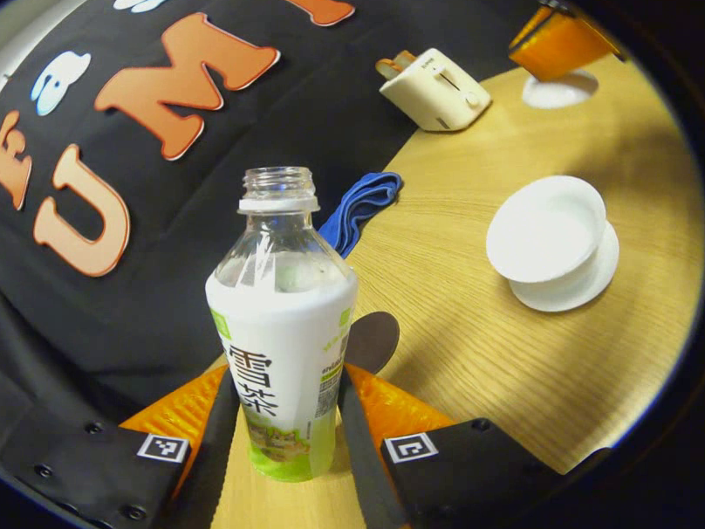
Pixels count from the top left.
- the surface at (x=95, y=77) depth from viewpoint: 10.7 in
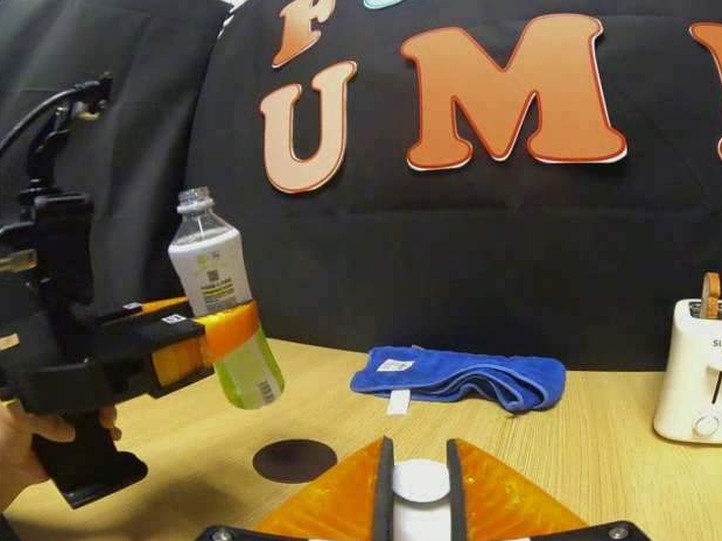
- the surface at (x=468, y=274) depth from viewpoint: 23.8 in
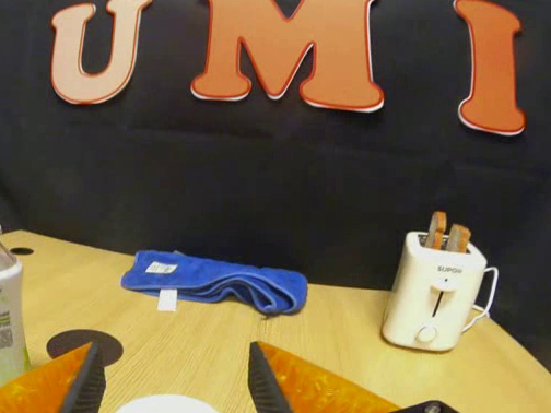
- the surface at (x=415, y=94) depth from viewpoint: 22.1 in
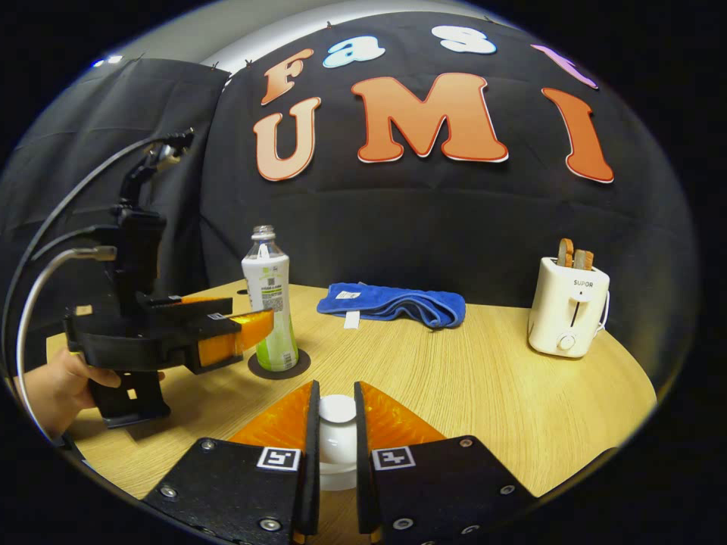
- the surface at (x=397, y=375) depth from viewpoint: 11.9 in
